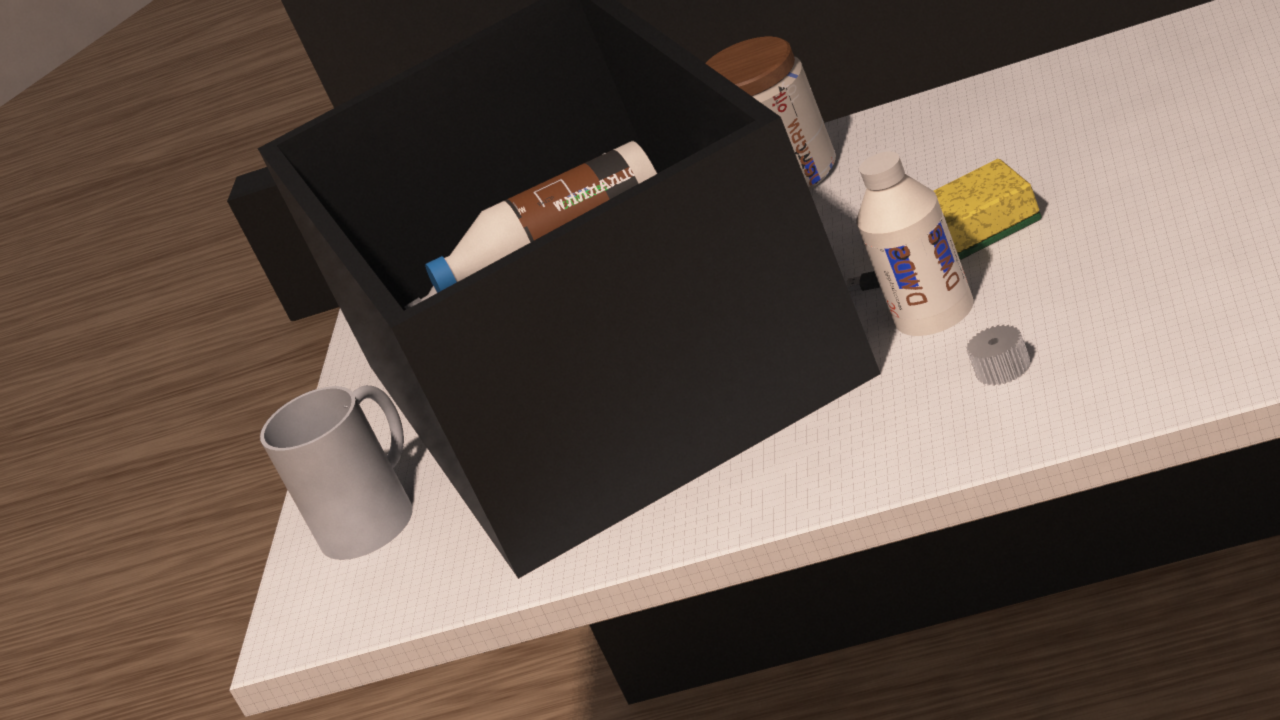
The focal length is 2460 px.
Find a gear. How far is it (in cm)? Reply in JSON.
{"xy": [998, 355], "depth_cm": 169.4}
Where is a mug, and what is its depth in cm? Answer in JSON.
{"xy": [340, 469], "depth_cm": 179.2}
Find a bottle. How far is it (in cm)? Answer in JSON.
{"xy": [911, 249], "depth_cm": 175.4}
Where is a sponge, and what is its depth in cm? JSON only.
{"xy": [986, 206], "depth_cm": 184.9}
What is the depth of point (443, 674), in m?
2.924
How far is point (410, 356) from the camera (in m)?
1.633
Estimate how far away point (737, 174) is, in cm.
167.0
